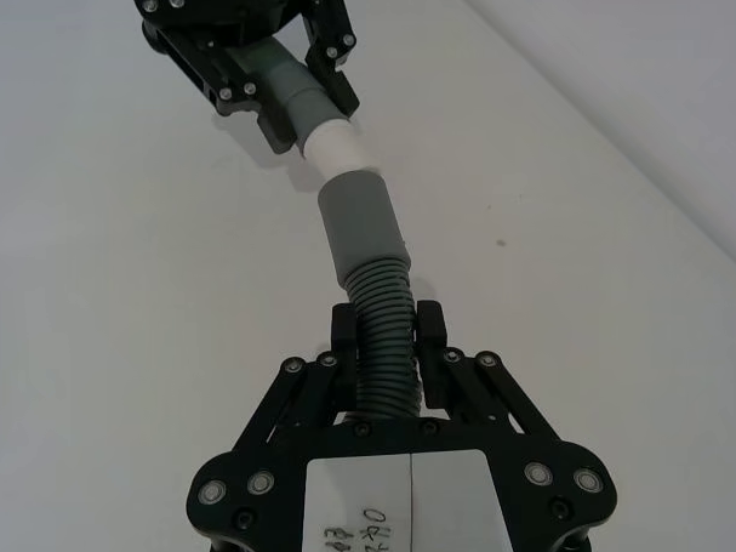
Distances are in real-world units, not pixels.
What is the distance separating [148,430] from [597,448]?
20.4 cm

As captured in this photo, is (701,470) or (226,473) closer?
(226,473)

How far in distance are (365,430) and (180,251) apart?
0.572ft

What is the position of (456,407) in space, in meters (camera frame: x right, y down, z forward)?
(0.027, 0.039, 0.144)

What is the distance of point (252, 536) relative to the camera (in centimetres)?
9.8

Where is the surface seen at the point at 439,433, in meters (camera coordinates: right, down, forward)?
(0.018, 0.039, 0.118)

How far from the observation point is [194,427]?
8.15 inches

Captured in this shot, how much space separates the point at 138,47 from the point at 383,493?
0.35 meters

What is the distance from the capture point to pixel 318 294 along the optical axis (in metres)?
0.25

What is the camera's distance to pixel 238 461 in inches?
4.44

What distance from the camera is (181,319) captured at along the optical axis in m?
0.23

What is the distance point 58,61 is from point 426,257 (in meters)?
0.28

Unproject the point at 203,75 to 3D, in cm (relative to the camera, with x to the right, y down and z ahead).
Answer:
(-6.1, -7.4, 17.5)

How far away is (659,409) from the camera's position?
238 millimetres

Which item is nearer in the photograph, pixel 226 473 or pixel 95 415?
pixel 226 473

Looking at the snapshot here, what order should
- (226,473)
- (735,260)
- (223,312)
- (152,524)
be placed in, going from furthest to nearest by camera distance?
(735,260)
(223,312)
(152,524)
(226,473)

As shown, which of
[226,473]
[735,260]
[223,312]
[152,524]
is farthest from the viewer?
[735,260]

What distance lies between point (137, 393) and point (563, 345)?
209 mm

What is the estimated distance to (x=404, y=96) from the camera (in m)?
0.34

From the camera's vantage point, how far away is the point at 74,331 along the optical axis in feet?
0.73

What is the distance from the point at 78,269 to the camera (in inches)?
9.45

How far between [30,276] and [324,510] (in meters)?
0.21

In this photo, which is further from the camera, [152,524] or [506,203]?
[506,203]
